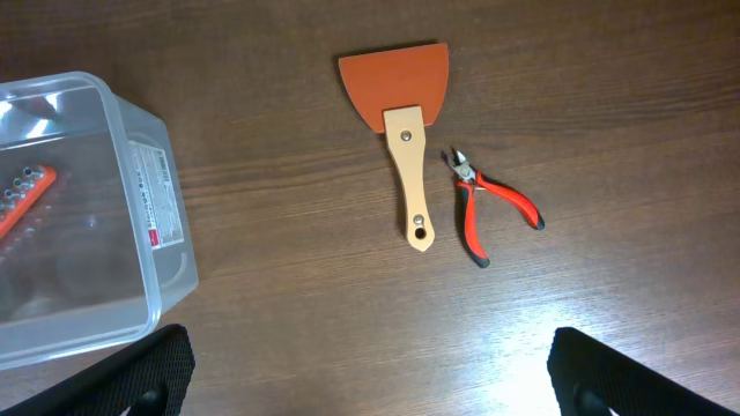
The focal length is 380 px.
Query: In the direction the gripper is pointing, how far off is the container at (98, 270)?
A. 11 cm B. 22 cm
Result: B. 22 cm
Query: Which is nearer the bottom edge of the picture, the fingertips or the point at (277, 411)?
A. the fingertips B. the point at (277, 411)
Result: B. the point at (277, 411)
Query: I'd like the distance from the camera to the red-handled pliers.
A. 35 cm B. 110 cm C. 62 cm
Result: A. 35 cm
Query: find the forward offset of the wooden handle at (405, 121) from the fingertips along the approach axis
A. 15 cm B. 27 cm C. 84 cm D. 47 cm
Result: B. 27 cm
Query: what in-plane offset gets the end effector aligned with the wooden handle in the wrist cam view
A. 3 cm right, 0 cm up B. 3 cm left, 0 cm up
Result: A. 3 cm right, 0 cm up
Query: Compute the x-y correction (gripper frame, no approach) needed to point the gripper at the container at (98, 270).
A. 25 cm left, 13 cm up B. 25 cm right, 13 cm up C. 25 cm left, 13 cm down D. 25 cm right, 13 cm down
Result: C. 25 cm left, 13 cm down
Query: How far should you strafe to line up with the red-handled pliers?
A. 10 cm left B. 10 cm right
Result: B. 10 cm right
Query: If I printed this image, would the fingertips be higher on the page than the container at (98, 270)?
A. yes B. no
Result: B. no
